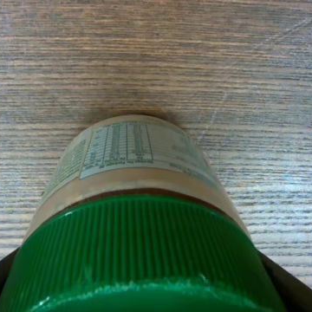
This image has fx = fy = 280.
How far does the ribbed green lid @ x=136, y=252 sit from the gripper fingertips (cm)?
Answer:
4.3 centimeters
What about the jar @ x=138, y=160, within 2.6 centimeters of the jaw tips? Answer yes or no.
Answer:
No
